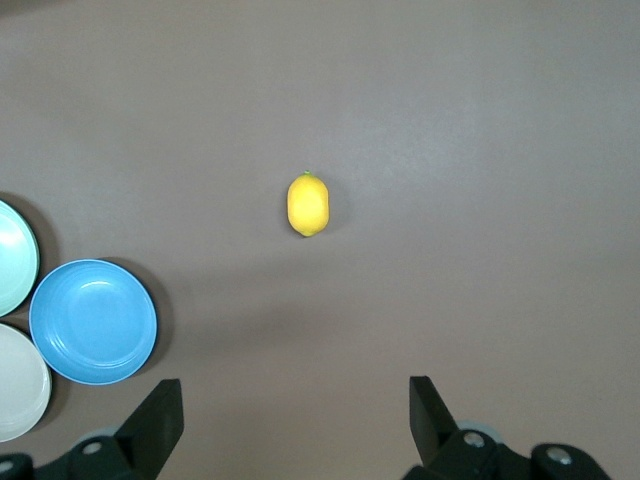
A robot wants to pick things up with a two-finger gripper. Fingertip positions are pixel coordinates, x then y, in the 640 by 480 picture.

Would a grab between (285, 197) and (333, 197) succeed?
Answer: Yes

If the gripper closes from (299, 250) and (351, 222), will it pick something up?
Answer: No

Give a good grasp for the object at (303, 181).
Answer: [[282, 203], [336, 203]]

